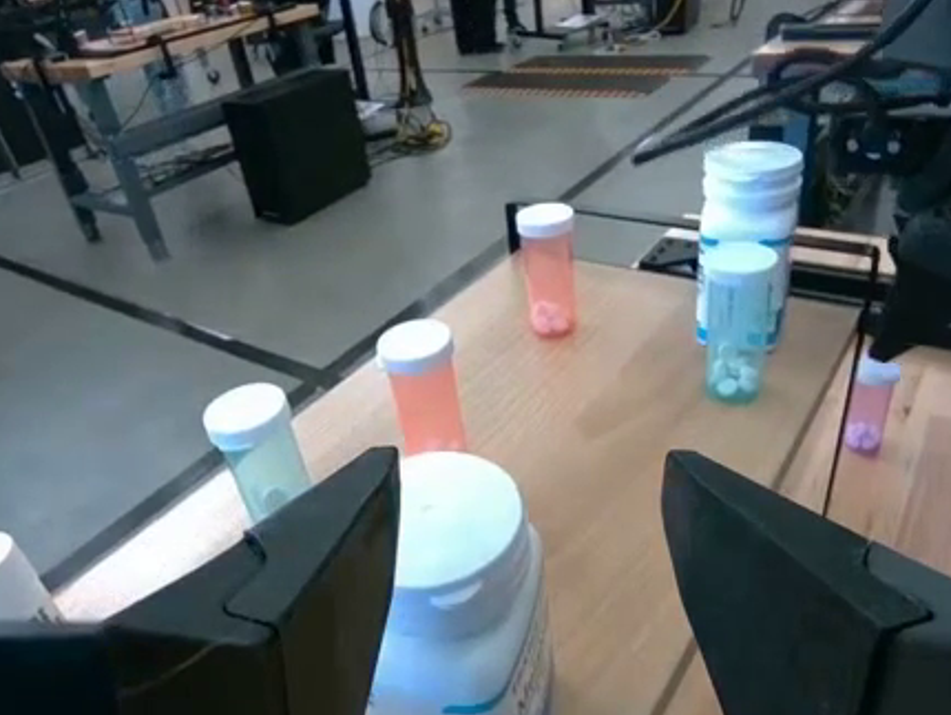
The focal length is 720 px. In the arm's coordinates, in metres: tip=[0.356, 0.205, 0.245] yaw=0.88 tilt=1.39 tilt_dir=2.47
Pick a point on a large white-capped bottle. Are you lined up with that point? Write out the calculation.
Large white-capped bottle: at (454, 598)
Spot straight below the gripper: below the image
Error right in the image ≈ -0.020 m
Error up in the image ≈ 0.007 m
Image right, in the arm's axes = (cos(yaw), sin(yaw)) = (cos(0.88), sin(0.88)) = (0.637, 0.771)
Image up, in the arm's axes = (-sin(yaw), cos(yaw)) = (-0.771, 0.637)
Move = error right × image right + error up × image up = -0.020 × (0.637, 0.771) + 0.007 × (-0.771, 0.637) = (-0.018, -0.011) m
Target = tip + move = (0.356, 0.205) + (-0.018, -0.011) = (0.338, 0.194) m
Distance to move = √((-0.018)² + (-0.011)²) = 0.021 m
Lined up (within 0.02 m)? 0.021 ≥ 0.02, so no
